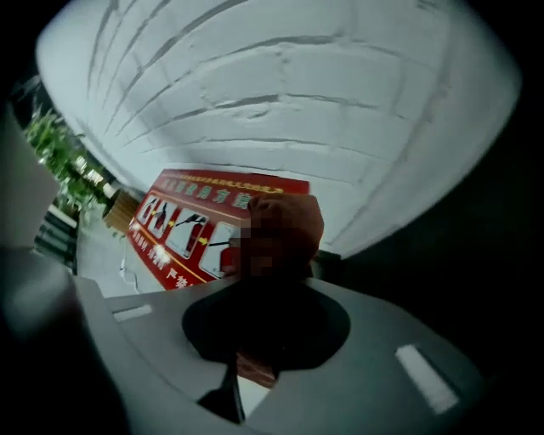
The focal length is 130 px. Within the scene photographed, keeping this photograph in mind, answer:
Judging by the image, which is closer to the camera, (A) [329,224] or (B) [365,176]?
(B) [365,176]

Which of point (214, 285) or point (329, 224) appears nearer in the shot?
point (214, 285)

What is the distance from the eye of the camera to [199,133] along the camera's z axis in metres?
0.203

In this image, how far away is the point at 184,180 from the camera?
203 mm

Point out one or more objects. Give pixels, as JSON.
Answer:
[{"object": "crumpled rust-red cloth", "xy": [293, 213]}]

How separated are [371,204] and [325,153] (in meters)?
0.141

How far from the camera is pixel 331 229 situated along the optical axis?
0.346 meters

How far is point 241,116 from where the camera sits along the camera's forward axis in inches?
6.11

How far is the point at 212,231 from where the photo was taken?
0.471 feet

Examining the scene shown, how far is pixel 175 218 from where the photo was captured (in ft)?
0.549

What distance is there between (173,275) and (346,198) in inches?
11.89

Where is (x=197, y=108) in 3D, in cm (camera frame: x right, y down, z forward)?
(-12.3, -17.4, 15.5)

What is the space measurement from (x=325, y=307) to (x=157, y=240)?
0.231 meters

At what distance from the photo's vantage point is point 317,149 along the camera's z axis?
166 millimetres

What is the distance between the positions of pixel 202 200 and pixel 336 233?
13.79 inches

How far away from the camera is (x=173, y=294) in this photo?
5.8cm

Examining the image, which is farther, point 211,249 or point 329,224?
point 329,224

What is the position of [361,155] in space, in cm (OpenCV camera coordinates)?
(12.1, -8.1, 14.6)
